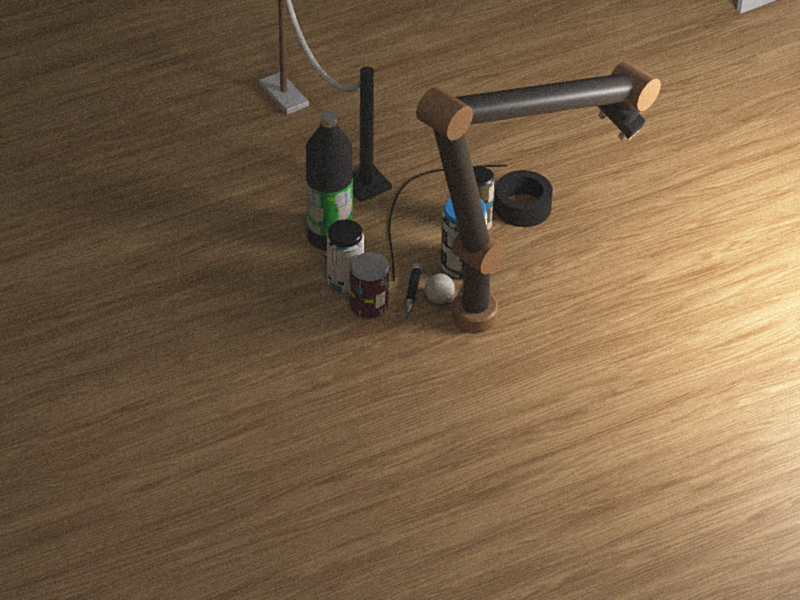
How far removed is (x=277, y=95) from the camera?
5.18 metres

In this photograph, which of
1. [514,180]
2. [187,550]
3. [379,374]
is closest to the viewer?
[187,550]

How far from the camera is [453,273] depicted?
15.866 feet

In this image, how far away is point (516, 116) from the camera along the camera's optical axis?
438.5cm

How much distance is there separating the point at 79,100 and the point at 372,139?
665 millimetres

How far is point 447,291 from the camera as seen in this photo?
4764 millimetres

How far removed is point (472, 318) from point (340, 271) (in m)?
0.27

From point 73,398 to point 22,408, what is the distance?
0.09 metres

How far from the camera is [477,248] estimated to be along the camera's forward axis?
460.1 centimetres

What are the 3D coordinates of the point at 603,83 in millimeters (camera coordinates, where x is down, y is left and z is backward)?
(-385, -362, -4498)

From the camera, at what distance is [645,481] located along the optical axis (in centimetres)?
450.3

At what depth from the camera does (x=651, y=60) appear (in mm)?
5300

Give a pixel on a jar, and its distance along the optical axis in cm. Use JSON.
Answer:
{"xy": [342, 252], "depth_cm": 473.2}

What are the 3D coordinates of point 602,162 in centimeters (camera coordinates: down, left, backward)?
(-27.6, -40.7, -508.0)

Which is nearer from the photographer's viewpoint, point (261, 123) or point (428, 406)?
point (428, 406)

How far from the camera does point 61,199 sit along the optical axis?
4.98 m

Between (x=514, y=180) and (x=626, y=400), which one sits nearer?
(x=626, y=400)

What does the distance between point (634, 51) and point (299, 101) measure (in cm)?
72.4
